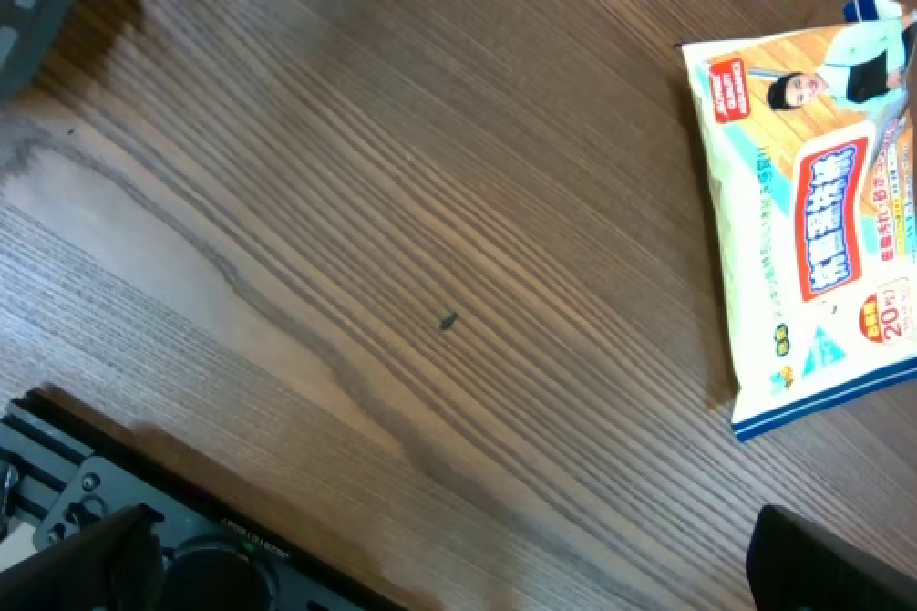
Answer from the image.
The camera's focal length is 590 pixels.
The move that takes the tool tip to the colourful snack packet at pixel 801,92, in its own frame, is 17 centimeters to the right, 5 centimeters up and 24 centimeters forward.
